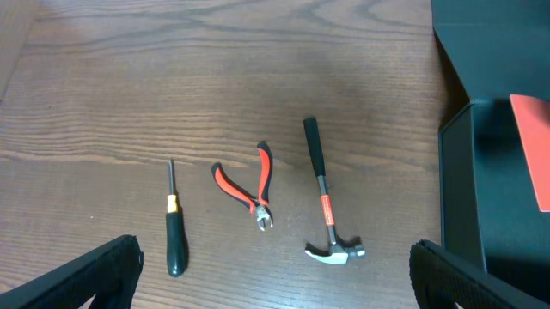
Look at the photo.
In the photo, the hammer at (342, 250) is found to the right of the gripper.
The gripper's remaining advance to be level with the pliers at (256, 204) is 8.5 inches.
In the photo, the pliers at (256, 204) is found to the left of the gripper.
The screwdriver at (176, 245) sits 11.3 inches from the gripper's fingertips.
